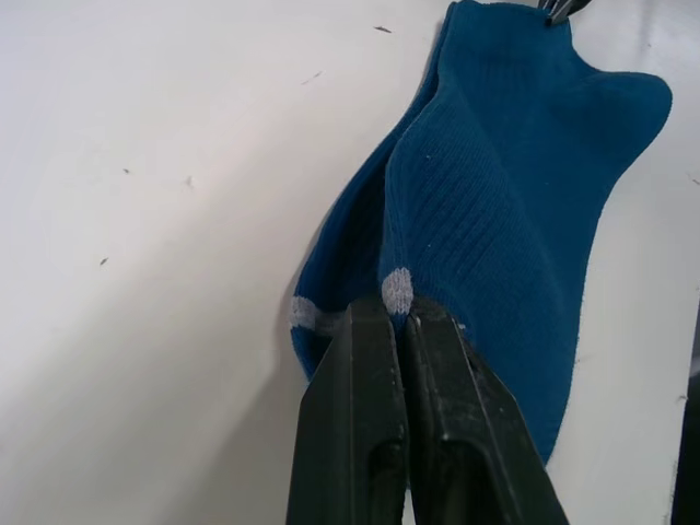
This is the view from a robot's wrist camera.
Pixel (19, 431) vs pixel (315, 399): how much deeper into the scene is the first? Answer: 2.4 cm
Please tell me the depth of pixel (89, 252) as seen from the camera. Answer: 10.9 cm
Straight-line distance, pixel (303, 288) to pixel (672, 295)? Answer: 13.5 cm
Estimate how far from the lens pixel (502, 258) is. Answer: 12.3 cm
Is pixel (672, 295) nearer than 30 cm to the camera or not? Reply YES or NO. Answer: YES
